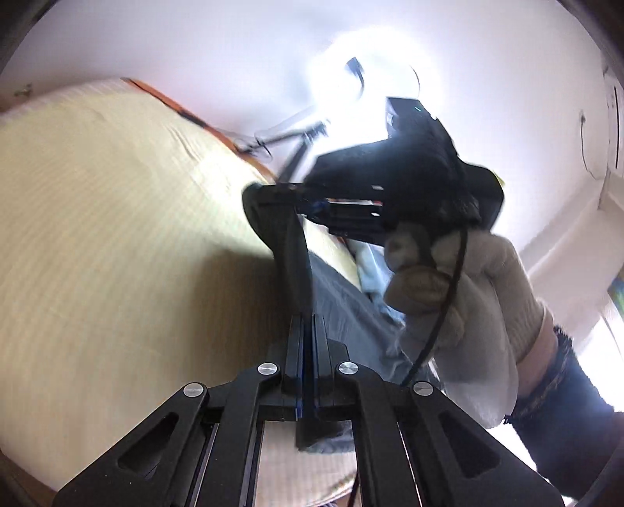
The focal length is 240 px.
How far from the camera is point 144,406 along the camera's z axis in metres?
0.101

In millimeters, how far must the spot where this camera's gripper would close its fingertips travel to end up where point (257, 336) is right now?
110

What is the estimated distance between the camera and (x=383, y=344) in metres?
0.337

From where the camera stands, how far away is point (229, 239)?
0.922 ft

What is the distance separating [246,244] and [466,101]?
28.16 inches

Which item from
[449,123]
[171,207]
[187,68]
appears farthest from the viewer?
[449,123]

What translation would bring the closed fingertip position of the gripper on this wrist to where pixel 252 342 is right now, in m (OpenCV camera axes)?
(-0.053, 0.044, 0.080)

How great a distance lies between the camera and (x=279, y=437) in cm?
15.7

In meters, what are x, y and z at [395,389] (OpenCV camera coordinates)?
(0.028, 0.043, 0.067)

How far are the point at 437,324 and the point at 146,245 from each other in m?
0.224

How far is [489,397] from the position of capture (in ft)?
0.247

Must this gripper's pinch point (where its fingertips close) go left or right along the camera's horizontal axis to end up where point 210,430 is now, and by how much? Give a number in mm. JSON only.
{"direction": "left", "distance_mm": 32}

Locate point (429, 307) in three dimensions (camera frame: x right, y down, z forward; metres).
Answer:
(0.055, 0.023, 0.099)

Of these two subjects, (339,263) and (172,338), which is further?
(339,263)

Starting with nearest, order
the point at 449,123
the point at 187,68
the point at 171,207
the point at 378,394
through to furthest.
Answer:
the point at 378,394
the point at 171,207
the point at 187,68
the point at 449,123

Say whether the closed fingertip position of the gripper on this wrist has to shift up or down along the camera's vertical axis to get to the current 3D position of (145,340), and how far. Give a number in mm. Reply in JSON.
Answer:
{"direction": "down", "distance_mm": 22}

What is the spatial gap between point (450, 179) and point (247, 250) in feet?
0.826

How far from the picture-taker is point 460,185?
9.4cm

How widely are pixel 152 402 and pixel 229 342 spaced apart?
0.091 m

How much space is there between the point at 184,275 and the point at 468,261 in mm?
214

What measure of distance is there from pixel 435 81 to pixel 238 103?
516 mm

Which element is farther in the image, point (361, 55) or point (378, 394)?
point (361, 55)

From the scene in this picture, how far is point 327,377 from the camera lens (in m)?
0.075

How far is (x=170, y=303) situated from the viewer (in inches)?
6.62

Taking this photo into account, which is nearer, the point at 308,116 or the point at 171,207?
the point at 171,207

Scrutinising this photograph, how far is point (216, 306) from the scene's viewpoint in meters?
0.205

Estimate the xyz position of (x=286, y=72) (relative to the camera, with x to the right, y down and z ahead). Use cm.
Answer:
(-5.0, -42.0, 42.6)
